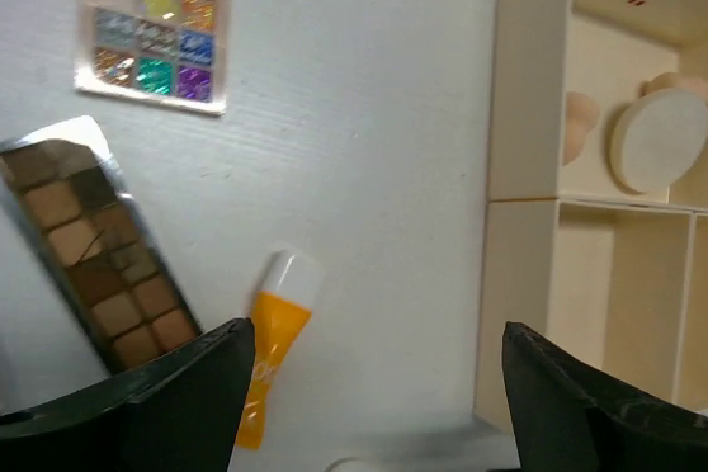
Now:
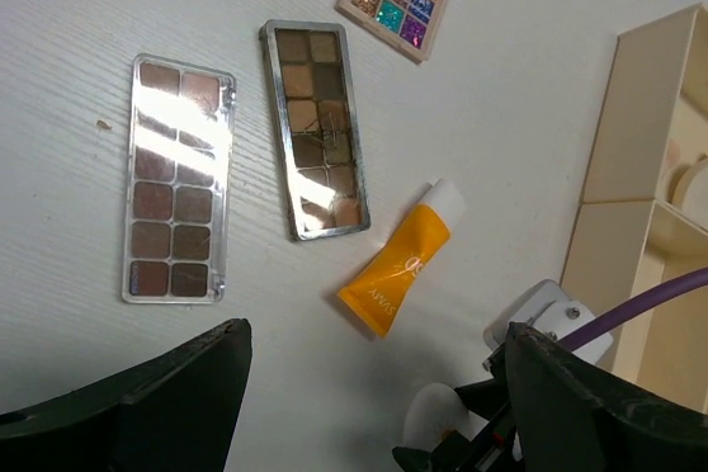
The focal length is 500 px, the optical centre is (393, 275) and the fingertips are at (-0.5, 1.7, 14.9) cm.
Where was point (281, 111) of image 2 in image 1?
[41, 249]
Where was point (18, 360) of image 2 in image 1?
out of view
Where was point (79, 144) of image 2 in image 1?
out of view
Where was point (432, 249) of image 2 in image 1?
[286, 340]
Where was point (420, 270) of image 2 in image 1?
[275, 372]
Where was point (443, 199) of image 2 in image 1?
[287, 279]
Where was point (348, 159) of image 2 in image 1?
[153, 269]
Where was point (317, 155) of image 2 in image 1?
[111, 281]
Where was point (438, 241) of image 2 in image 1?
[293, 328]
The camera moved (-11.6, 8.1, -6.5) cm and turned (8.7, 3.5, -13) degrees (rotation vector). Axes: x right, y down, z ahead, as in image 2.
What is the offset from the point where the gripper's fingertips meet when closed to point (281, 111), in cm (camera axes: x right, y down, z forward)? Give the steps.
Same point in image 1: (41, 249)
Lens distortion: small
With the camera's turn undone = (41, 249) rotated by (-8.7, -3.5, 13) degrees = (4, 240)
Shift in x = 4 - 281 = -277 px
Pixels from centre = 4 - 393 = -389 px
Depth = (focal length × move right - pixels from centre × move ahead) / shift = (500 × (-11.6) - (-389) × (-6.5)) / (-277) = (-5800 - 2528.5) / (-277) = -8328.5 / (-277) = 30.1 cm
Right of the camera = (x - centre x) × depth / focal length = (281 - 393) × 30.1 / 500 = -6.7 cm
Down from the camera = (y - centre y) × depth / focal length = (111 - 275) × 30.1 / 500 = -9.9 cm
From the fingertips = (right, down, depth) - fingertips = (-6.7, -9.9, 30.1) - (-0.5, 1.7, 14.9) = (-6.2, -11.6, 15.2) cm
Is that point where the fingertips would close? no
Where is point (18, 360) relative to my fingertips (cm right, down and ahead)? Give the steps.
Same point in image 1: out of view, so can't triangulate
Depth by eye ≈ 24.4 cm
Right of the camera ≈ -18.6 cm
Down from the camera ≈ 4.3 cm
From the fingertips = (right, down, depth) - fingertips = (-18.6, 4.3, 24.4) - (-0.5, 1.7, 14.9) = (-18.1, 2.6, 9.5) cm
Is that point where the fingertips would close? no
